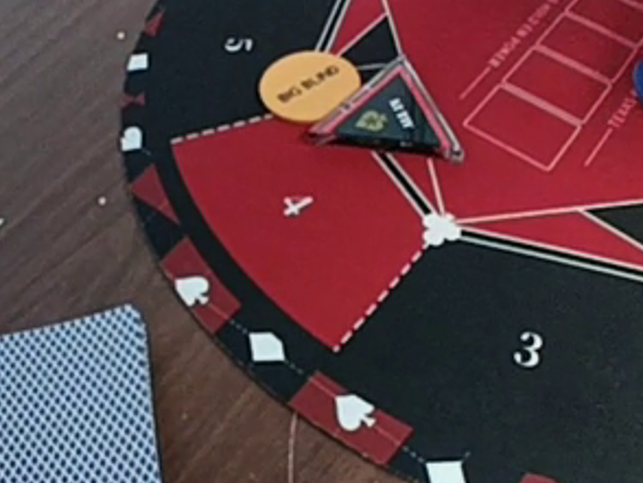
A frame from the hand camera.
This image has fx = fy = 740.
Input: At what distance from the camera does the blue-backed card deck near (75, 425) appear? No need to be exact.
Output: 250 millimeters
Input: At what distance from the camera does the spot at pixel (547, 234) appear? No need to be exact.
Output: 300 millimeters
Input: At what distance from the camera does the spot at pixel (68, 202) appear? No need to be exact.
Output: 330 millimeters
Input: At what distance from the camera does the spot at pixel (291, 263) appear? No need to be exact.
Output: 300 millimeters
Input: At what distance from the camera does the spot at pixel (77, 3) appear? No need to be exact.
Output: 424 millimeters
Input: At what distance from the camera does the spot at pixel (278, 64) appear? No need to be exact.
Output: 364 millimeters
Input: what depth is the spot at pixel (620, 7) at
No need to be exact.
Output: 385 millimeters
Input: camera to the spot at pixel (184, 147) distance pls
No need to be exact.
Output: 341 millimeters
